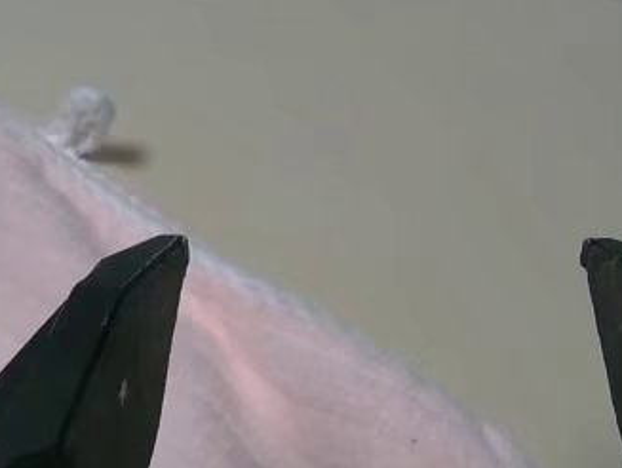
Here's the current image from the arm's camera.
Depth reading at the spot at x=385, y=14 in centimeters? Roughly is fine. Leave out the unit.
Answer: 36
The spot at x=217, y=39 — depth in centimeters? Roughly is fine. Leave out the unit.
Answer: 34
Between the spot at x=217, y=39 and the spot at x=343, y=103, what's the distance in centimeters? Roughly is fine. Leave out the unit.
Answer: 7
